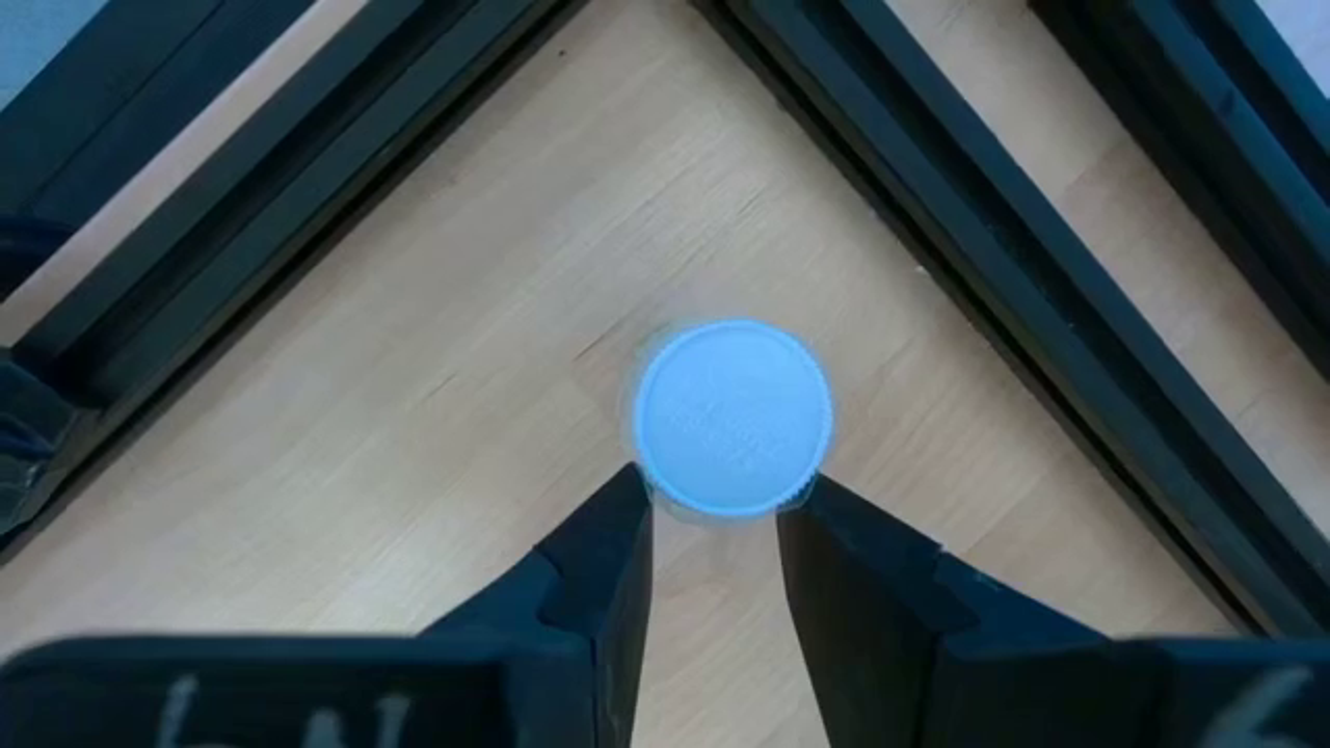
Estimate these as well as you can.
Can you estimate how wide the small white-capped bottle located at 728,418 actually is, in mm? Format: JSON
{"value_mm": 25}
